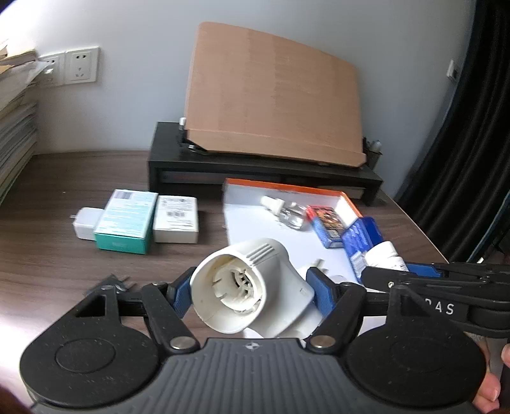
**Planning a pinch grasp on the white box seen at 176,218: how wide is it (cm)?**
About 6.0 centimetres.

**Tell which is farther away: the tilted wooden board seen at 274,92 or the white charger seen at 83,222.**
The tilted wooden board.

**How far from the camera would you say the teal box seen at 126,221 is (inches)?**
About 10.6 inches.

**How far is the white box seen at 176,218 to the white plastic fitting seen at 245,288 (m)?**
About 0.213 metres.

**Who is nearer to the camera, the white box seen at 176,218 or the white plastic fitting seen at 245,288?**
The white plastic fitting.

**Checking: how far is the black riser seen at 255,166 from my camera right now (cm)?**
About 36.9 centimetres.

